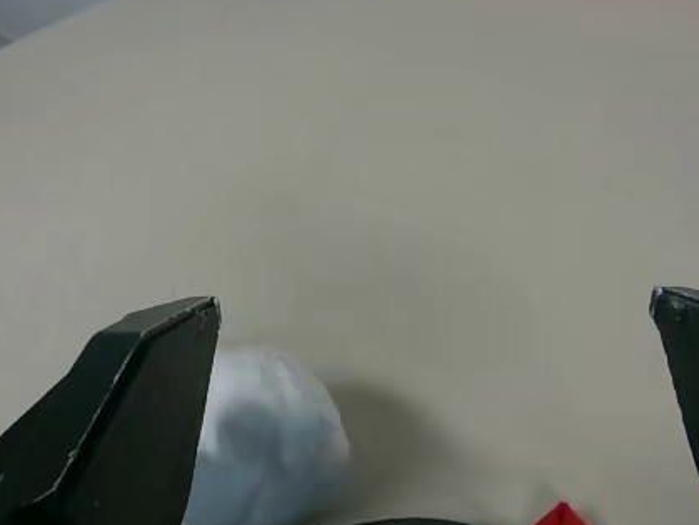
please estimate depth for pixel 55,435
Approx. 2.5 inches.
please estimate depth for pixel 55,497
Approx. 2.3 inches.
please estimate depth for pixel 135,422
Approx. 2.8 inches.
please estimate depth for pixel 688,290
Approx. 3.9 inches.
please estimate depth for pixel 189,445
Approx. 3.5 inches.
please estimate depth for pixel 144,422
Approx. 2.9 inches.
